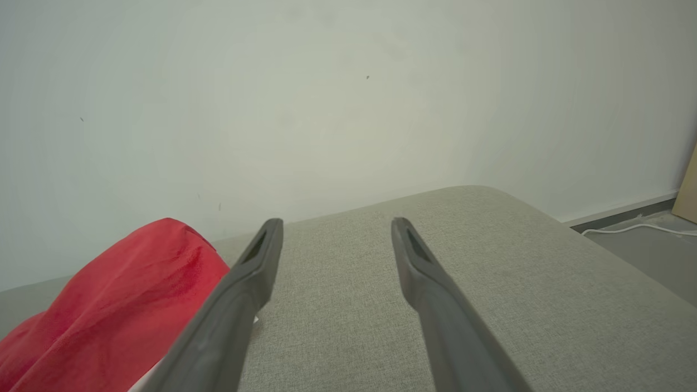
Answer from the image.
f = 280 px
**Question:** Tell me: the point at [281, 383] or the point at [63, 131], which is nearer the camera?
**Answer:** The point at [281, 383], by the look of it.

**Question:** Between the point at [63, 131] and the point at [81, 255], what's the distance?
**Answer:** I'd say 11.2 inches.

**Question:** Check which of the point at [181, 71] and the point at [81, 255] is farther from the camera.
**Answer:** Farther: the point at [81, 255]

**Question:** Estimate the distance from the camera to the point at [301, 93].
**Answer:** Somewhere near 20.8 inches.

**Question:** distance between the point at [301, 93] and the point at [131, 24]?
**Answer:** Estimated: 12.0 inches.

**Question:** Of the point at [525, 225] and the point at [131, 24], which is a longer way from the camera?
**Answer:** The farther one is the point at [131, 24].

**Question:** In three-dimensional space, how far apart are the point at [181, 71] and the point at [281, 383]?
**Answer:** roughly 20.6 inches

